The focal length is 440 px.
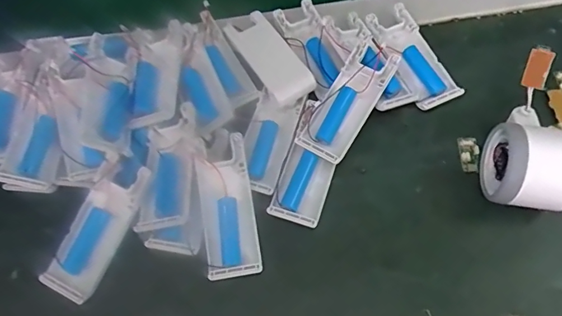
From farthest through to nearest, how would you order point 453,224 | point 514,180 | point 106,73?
point 106,73
point 453,224
point 514,180

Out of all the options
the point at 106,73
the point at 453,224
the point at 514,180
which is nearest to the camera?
the point at 514,180

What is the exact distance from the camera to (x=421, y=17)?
41.3cm

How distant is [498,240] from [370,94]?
14.6 centimetres

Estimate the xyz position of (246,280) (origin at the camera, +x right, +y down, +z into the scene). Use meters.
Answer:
(-0.026, 0.090, 0.323)

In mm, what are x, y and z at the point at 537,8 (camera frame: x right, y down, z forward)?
(246, -143, 420)

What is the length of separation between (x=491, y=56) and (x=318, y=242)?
9.16 inches

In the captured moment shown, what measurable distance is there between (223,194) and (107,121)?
0.355 ft

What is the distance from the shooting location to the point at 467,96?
0.373 m

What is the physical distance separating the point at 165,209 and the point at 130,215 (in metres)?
0.028

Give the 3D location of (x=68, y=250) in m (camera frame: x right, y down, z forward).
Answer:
(-0.155, 0.067, 0.320)

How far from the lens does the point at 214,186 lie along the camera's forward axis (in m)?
0.327

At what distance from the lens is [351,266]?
0.321m

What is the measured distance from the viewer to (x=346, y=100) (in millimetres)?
348

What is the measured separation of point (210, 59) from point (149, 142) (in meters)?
0.090

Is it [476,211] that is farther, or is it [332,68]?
[332,68]

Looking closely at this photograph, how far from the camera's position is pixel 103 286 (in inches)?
12.68

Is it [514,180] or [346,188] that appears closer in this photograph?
[514,180]

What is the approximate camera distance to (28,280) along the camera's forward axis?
13.07 inches

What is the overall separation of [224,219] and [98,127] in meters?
0.121

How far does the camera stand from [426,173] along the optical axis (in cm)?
35.0

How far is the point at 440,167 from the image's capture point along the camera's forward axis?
0.352 metres

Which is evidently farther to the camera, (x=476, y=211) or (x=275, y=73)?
(x=275, y=73)
